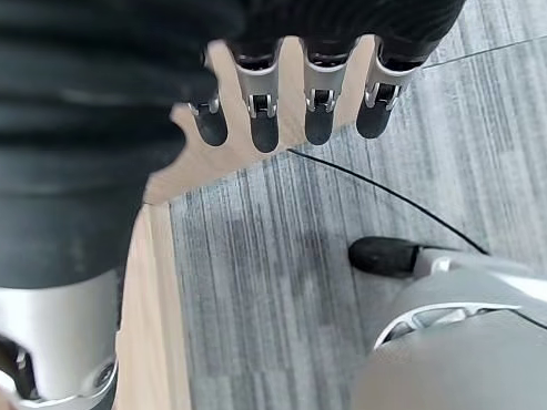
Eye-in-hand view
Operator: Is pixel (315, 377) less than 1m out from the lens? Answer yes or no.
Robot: Yes
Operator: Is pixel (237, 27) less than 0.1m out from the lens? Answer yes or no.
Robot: Yes
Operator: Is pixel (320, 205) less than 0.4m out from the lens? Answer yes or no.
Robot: No
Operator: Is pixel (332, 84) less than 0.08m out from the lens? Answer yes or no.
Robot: No
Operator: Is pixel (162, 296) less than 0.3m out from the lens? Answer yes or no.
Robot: No
